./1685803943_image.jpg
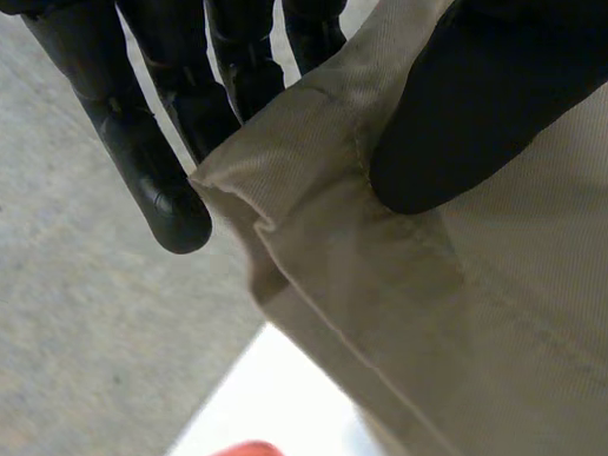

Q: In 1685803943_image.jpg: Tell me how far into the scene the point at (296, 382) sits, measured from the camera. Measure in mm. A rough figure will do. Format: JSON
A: {"estimate_mm": 382}
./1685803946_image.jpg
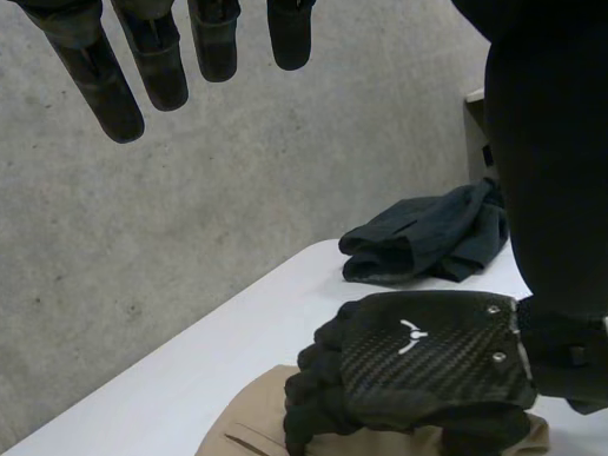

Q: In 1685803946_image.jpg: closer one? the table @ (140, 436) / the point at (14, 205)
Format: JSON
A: {"estimate": "table @ (140, 436)"}
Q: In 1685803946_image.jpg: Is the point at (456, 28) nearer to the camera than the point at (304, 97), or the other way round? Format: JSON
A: {"estimate": "point at (304, 97)"}
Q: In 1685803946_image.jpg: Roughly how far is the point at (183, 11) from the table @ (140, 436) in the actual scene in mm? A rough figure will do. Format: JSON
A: {"estimate_mm": 686}
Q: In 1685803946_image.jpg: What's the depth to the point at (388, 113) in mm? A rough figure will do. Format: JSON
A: {"estimate_mm": 1292}
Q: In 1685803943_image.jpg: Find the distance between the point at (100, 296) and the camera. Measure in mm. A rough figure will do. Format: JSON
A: {"estimate_mm": 527}
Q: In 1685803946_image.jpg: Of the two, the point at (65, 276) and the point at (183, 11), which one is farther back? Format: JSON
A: {"estimate": "point at (183, 11)"}
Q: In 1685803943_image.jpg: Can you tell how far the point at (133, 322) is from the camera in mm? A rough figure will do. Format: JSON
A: {"estimate_mm": 536}
